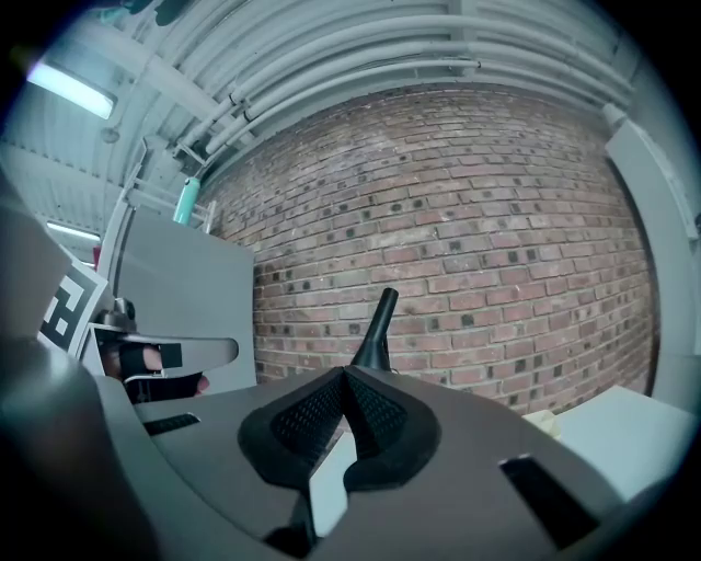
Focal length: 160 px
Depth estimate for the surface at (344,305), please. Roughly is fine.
approx. 57 cm
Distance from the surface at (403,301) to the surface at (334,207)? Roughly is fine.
approx. 45 cm
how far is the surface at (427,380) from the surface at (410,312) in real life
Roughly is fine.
approx. 22 cm
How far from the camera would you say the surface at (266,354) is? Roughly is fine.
approx. 65 cm
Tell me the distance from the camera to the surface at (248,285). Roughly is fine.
approx. 62 cm
